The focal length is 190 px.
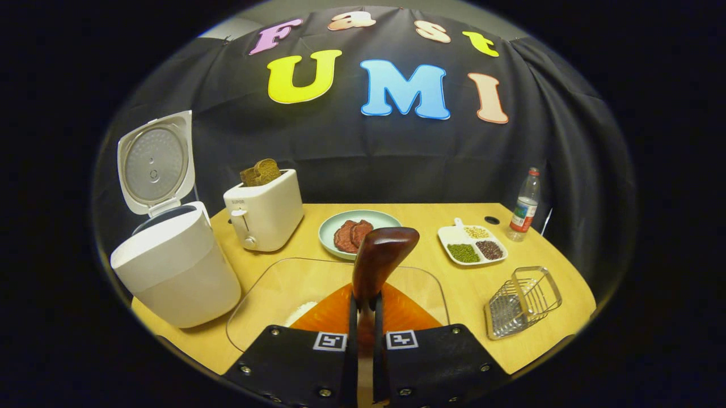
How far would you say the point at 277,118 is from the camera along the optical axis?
1.921 ft

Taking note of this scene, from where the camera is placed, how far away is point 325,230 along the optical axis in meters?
0.445

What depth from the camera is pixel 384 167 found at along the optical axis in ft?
2.165

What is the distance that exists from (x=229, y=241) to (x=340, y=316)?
48.5 cm

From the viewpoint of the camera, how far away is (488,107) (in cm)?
53.0

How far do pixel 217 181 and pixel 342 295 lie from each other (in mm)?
946

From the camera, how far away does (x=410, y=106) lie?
568mm

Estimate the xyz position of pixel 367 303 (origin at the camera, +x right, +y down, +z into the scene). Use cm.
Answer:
(0.2, 7.4, 10.7)

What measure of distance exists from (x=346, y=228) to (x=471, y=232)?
1.059 feet

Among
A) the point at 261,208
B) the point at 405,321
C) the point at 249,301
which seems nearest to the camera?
the point at 405,321

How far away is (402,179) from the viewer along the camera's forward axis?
67.3cm

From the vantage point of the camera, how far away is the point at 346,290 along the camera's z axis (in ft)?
0.409

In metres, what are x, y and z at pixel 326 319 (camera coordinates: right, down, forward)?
(-0.022, 0.075, 0.085)

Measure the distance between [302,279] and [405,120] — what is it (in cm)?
64.3

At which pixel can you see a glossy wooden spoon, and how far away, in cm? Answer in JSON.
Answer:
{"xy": [380, 260], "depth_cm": 8.9}

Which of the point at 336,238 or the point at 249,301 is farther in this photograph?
the point at 336,238

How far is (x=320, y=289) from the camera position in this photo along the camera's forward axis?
0.922ft

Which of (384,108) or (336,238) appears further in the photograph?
(384,108)
